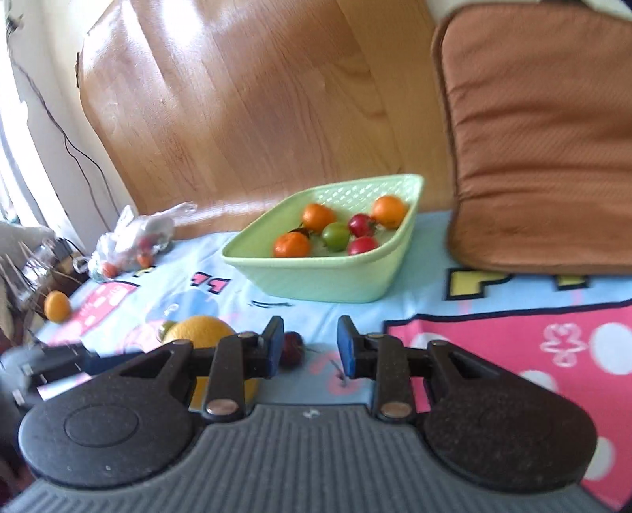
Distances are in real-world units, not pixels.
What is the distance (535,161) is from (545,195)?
0.039 m

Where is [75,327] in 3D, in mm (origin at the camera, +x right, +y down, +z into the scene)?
(-413, 131, 389)

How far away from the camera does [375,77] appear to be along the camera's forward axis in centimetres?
29.2

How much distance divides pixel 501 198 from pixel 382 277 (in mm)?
182

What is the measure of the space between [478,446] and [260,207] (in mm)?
477

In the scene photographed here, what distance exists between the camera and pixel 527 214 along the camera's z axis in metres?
0.224

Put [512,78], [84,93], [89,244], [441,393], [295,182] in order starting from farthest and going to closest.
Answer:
[89,244] → [84,93] → [295,182] → [512,78] → [441,393]

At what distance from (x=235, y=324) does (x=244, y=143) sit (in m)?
0.288

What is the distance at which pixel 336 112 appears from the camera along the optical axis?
342 mm

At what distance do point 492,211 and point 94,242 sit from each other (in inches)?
37.40

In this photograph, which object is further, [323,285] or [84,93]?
[84,93]

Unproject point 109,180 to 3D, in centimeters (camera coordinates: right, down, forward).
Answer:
(-57.3, -20.9, 69.1)

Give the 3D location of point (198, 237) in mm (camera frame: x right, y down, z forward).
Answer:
(-210, -30, 534)

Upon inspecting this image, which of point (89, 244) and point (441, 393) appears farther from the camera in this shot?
point (89, 244)

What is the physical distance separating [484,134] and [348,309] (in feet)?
0.785

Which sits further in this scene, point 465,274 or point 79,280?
point 79,280

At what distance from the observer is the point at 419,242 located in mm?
276

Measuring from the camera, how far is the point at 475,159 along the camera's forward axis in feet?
0.925

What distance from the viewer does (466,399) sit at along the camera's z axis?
5.2cm

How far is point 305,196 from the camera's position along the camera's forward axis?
374mm

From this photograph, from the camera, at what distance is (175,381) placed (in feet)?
0.225

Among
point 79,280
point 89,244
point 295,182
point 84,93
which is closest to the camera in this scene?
point 295,182

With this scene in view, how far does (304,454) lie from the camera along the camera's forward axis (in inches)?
1.69
